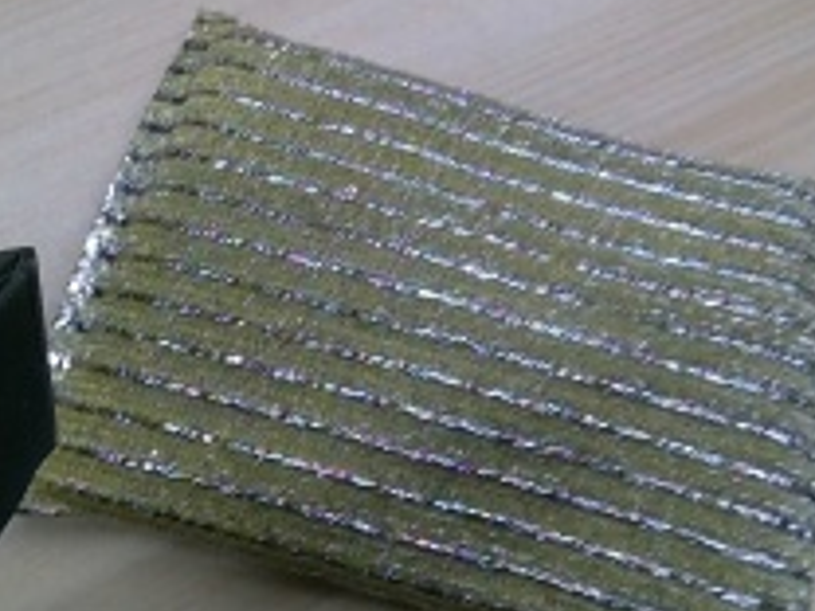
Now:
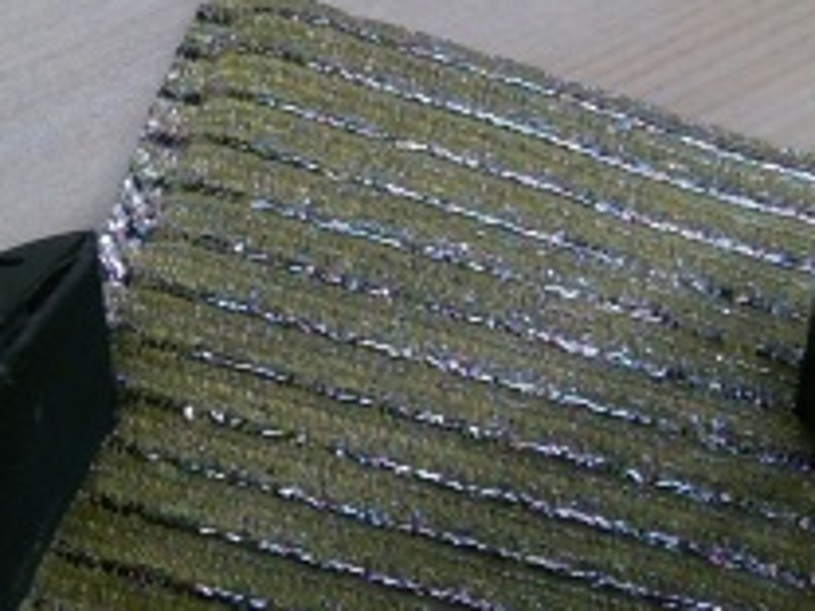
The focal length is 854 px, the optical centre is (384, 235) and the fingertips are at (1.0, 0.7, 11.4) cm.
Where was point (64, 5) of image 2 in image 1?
[93, 38]
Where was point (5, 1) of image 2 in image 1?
[50, 35]
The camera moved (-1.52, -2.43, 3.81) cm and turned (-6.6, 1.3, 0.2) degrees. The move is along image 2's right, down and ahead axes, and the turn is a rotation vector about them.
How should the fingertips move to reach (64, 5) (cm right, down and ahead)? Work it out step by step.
In image 1: (93, 38)
Lens distortion: small
With the camera's turn undone = (93, 38) rotated by (6.6, -1.3, -0.2) degrees = (60, -70)
Shift in y = -70 - 5 = -75 px
Pixels from centre = -70 - 235 = -305 px
Depth = (focal length * move down - pixels from centre * move ahead) / shift = (854 * (-2.43) - (-305) * 3.81) / (-75) = (-2075.22 - (-1162.05)) / (-75) = -913.17 / (-75) = 12.2 cm
Right of the camera = (x - centre x) * depth / focal length = (64 - 384) * 12.2 / 854 = -4.6 cm
Down from the camera = (y - centre y) * depth / focal length = (5 - 235) * 12.2 / 854 = -3.3 cm
Offset = (right, down, depth) - fingertips = (-4.6, -3.3, 12.2) - (1.0, 0.7, 11.4) = (-5.6, -4.0, 0.8) cm
Between the fingers? no
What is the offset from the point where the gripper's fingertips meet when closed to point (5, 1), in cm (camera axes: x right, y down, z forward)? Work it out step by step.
In image 1: (50, 35)
Lens distortion: small
With the camera's turn undone = (50, 35) rotated by (6.6, -1.3, -0.2) degrees = (14, -73)
Shift in y = -73 - 1 = -74 px
Pixels from centre = -73 - 235 = -308 px
Depth = (focal length * move down - pixels from centre * move ahead) / shift = (854 * (-2.43) - (-308) * 3.81) / (-74) = (-2075.22 - (-1173.48)) / (-74) = -901.74 / (-74) = 12.2 cm
Right of the camera = (x - centre x) * depth / focal length = (5 - 384) * 12.2 / 854 = -5.4 cm
Down from the camera = (y - centre y) * depth / focal length = (1 - 235) * 12.2 / 854 = -3.3 cm
Offset = (right, down, depth) - fingertips = (-5.4, -3.3, 12.2) - (1.0, 0.7, 11.4) = (-6.4, -4.0, 0.8) cm
Between the fingers? no
